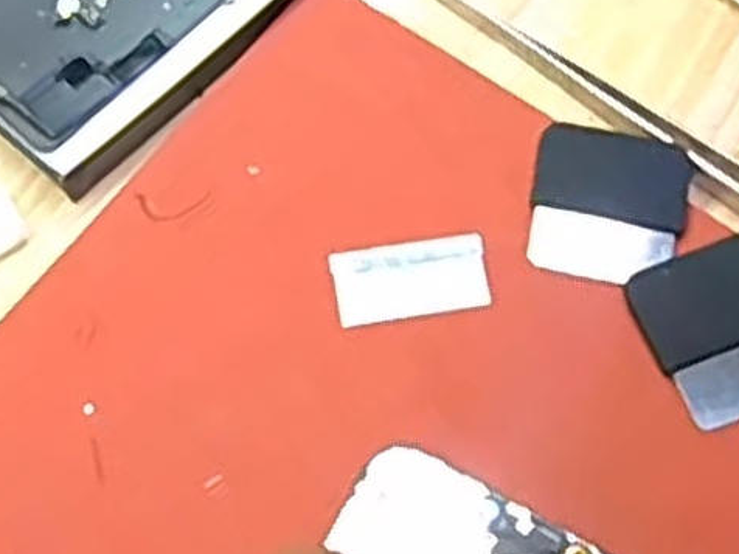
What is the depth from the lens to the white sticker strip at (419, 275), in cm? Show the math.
Edge pixels: (334, 292), (486, 270)
Actual span across the line of sight ≈ 3.9 cm
Apparent span = √((486 − 334)² + (292 − 270)²) = 154 px
Focal length ≈ 1170 px
Distance = focal length × actual span ÷ apparent span = 1170 × 3.9 ÷ 154 = 29.6 cm
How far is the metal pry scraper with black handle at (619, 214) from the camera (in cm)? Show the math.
Edge pixels: (530, 191), (688, 217)
Actual span across the line of sight ≈ 4.2 cm
Apparent span = √((688 − 530)² + (217 − 191)²) = 160 px
Distance = focal length × actual span ÷ apparent span = 1170 × 4.2 ÷ 160 = 30.7 cm
